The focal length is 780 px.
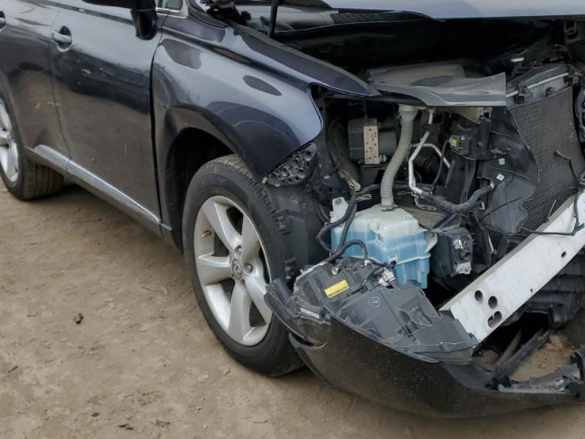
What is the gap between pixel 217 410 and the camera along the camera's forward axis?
9.59 feet

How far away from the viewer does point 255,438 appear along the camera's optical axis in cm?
275

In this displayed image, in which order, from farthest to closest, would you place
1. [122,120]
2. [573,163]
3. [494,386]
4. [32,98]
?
[32,98]
[122,120]
[573,163]
[494,386]

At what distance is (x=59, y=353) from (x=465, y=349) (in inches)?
73.4

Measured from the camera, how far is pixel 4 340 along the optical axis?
3.57 meters

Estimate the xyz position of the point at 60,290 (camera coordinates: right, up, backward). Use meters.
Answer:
(-1.12, -0.34, -4.01)

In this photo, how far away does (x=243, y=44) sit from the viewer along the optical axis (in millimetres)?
2790

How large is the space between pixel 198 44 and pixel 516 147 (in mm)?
1257

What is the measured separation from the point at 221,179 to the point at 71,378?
105 cm

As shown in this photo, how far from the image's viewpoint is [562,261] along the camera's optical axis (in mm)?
2610

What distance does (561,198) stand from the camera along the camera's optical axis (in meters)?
2.76

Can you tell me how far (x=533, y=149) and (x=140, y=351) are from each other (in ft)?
5.94

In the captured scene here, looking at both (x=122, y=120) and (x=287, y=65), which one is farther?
(x=122, y=120)

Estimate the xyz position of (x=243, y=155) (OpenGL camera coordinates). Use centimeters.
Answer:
(-16, 22, -267)

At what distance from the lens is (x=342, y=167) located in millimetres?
2714

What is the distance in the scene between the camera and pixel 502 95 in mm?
2400

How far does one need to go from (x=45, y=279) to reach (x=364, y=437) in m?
2.11

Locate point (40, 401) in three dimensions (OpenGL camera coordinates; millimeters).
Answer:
(-933, -671, -3101)

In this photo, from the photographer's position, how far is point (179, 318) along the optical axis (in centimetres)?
361

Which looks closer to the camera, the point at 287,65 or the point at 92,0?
the point at 287,65

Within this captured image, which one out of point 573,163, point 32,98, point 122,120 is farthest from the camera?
point 32,98

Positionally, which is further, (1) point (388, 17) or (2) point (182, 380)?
(2) point (182, 380)

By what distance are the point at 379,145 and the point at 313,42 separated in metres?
0.43
